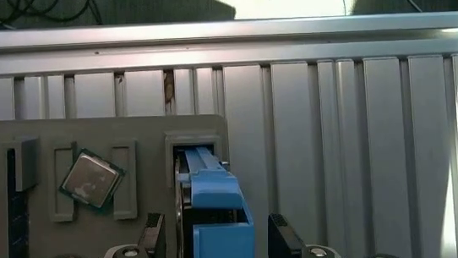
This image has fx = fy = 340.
Question: The processor chip width? A rough figure will do.
Answer: 4 centimetres

Question: What distance is the processor chip from the camera at? A rough figure will do.
Answer: 25 centimetres

Question: How much distance separates the camera from the disk? A rough figure will do.
Answer: 12 centimetres

